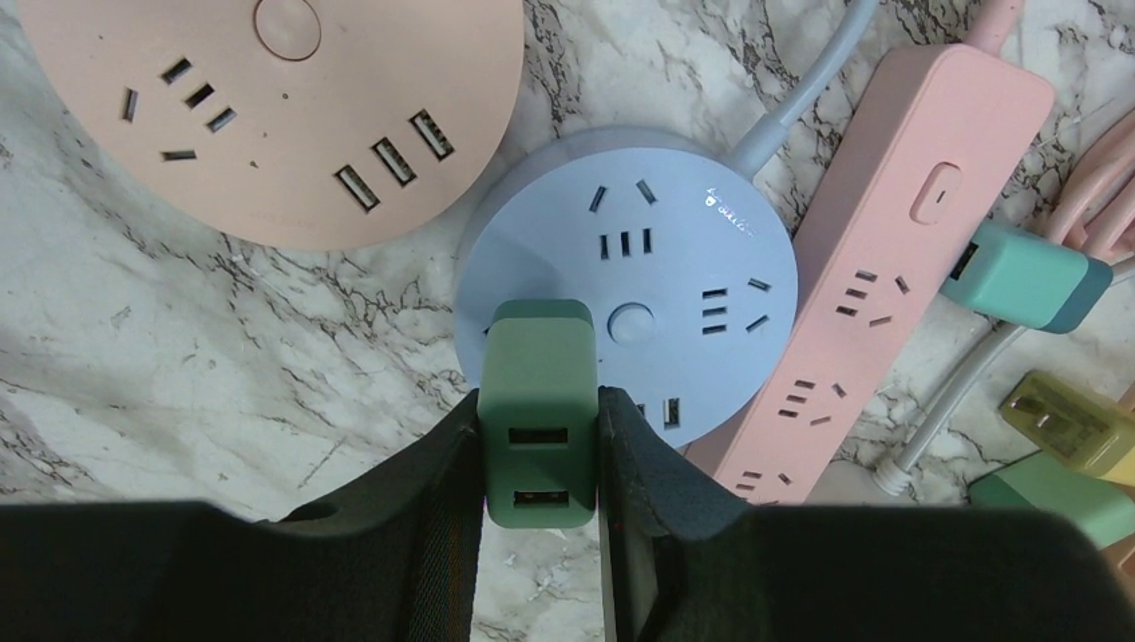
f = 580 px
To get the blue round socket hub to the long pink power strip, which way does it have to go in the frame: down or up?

Up

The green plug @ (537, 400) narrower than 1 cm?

No

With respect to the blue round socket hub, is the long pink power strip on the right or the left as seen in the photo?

Right

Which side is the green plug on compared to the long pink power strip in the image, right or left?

Left

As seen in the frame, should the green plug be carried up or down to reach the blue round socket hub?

Up

